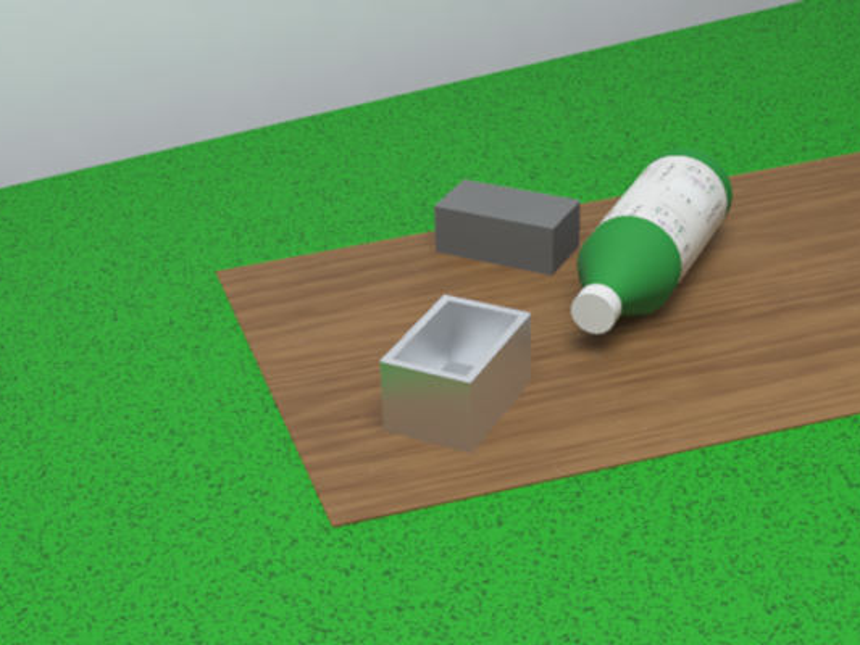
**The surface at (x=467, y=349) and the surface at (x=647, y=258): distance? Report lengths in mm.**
137

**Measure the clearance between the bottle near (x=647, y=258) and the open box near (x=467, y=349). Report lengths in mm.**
45

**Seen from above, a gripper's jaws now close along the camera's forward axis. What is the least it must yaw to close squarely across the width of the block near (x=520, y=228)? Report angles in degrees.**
27

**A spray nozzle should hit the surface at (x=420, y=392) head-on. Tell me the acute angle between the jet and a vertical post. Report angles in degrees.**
90

